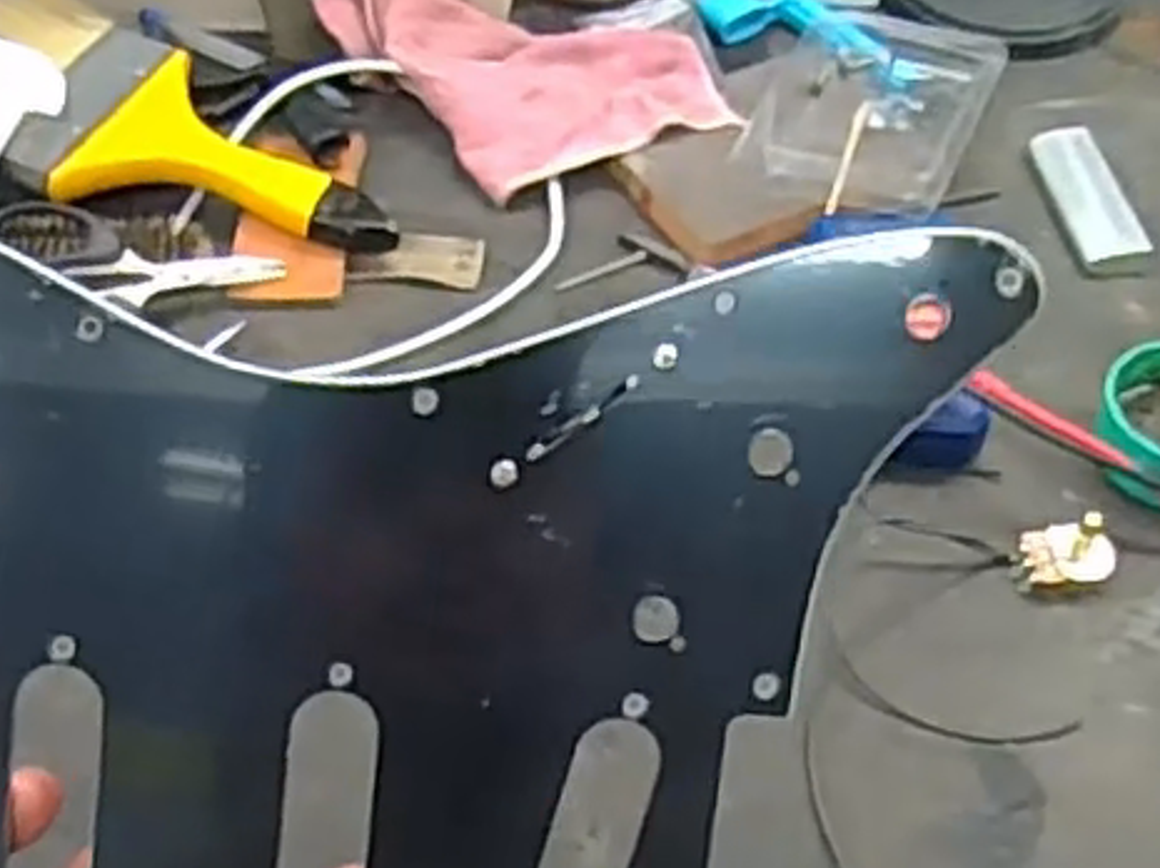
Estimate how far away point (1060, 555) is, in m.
0.478
